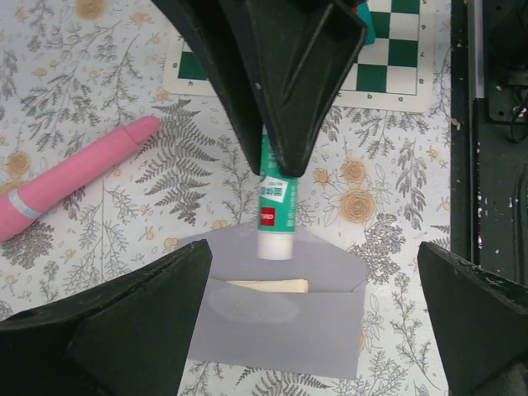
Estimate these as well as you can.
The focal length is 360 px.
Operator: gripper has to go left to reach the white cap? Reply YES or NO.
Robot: YES
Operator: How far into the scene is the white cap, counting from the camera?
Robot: 17.4 centimetres
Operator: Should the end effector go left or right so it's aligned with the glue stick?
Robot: left
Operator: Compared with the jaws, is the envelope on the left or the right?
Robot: left
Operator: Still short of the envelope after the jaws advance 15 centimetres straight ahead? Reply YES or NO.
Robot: NO
